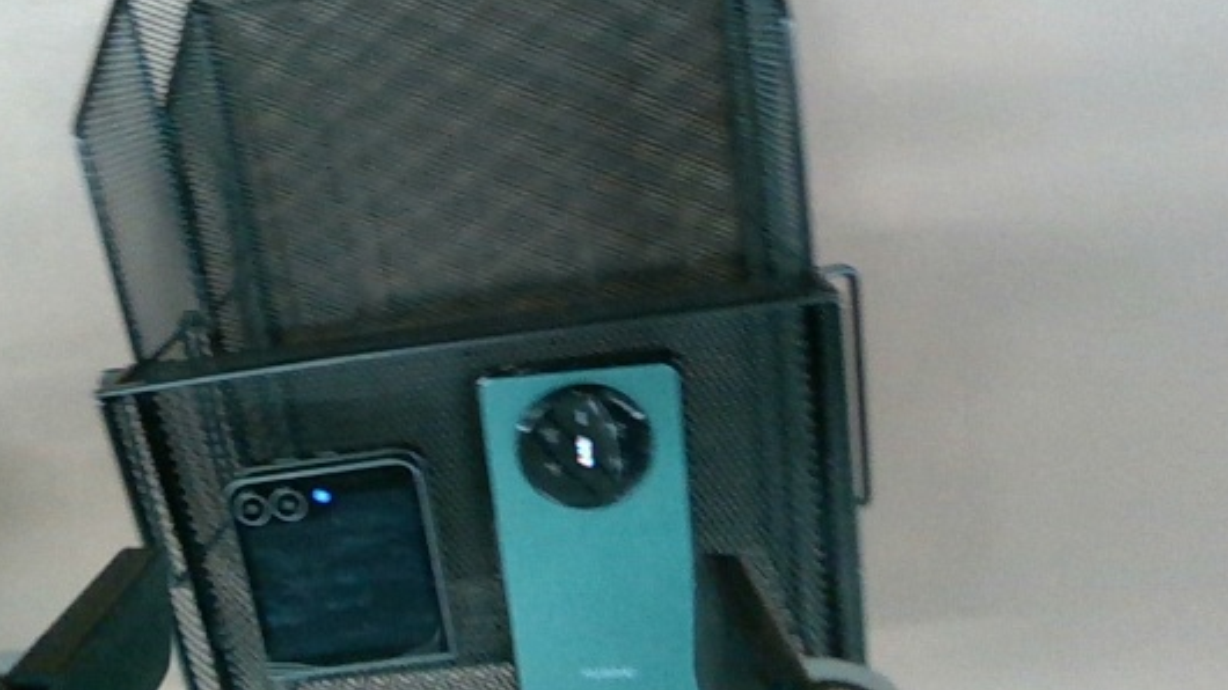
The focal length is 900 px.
[request] Could you check if the black phone at x=337, y=559 is to the left or right of the green phone at x=591, y=554 in this image?
[reply] left
[request] is the black phone at x=337, y=559 more than 200mm across
(Y/N)
[reply] N
